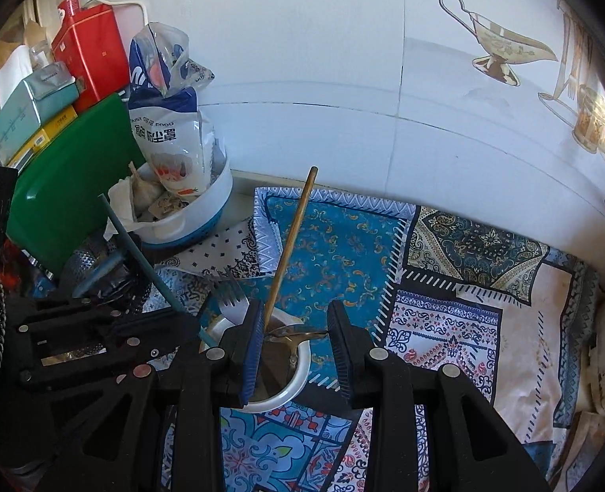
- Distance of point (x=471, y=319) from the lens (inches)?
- 10.0in.
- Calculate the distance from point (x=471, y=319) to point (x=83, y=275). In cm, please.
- 57.5cm.
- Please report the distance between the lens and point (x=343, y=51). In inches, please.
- 7.4in.
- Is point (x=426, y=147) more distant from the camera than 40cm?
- No.
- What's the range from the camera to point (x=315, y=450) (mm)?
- 189mm.
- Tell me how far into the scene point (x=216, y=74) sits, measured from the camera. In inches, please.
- 9.8in.
